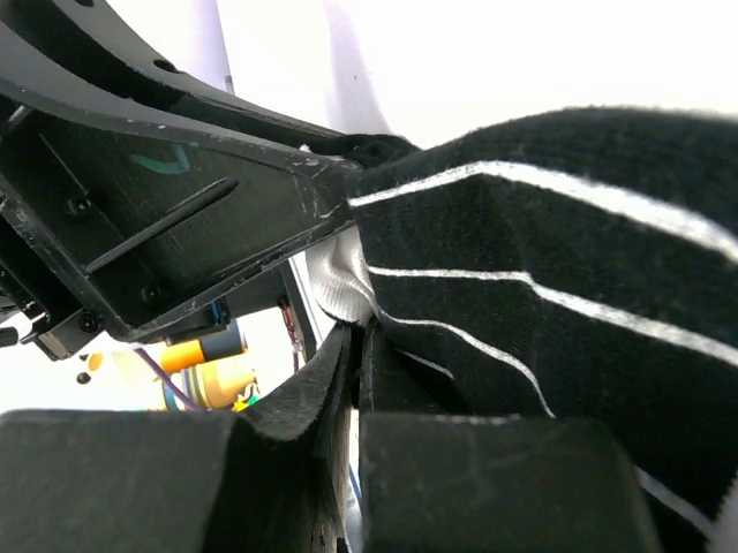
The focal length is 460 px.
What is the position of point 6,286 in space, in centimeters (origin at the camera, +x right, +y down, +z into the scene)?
(-10.8, 0.4, 12.9)

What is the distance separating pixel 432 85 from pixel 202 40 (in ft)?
1.860

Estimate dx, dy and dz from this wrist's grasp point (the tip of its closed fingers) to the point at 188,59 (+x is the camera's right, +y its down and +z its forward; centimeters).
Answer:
(-23.0, -28.5, 40.6)

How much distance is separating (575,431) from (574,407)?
0.031 meters

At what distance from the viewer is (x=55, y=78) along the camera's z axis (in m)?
0.111

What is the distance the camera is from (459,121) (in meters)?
0.085

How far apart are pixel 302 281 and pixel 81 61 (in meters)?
0.299

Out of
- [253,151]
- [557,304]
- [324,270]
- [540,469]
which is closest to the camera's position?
[540,469]

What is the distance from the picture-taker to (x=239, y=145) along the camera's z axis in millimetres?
110

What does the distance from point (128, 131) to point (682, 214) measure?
0.377ft

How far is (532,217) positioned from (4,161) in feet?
0.424

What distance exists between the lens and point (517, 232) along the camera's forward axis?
6.6cm

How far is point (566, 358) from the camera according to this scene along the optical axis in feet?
0.192

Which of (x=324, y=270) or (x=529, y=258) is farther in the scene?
(x=324, y=270)

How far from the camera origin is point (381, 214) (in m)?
0.102

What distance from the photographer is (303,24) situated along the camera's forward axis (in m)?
0.171

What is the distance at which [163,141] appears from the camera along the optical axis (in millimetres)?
113

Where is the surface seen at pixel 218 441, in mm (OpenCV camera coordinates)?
(-12, 12, 32)

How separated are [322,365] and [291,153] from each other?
0.051m

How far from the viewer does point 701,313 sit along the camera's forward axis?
0.133ft

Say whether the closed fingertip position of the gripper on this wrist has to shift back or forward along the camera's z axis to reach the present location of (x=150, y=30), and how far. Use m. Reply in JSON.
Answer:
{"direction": "forward", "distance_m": 0.367}

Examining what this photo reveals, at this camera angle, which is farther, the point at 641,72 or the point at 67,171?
the point at 67,171

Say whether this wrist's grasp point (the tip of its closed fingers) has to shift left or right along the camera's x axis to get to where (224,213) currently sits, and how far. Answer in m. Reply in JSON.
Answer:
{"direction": "left", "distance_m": 0.036}

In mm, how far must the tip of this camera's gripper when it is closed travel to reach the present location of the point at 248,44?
276

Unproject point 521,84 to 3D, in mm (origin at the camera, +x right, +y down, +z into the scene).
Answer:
(21, -28, 66)

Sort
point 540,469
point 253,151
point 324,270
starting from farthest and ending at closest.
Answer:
point 324,270, point 253,151, point 540,469

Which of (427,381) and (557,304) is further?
(427,381)
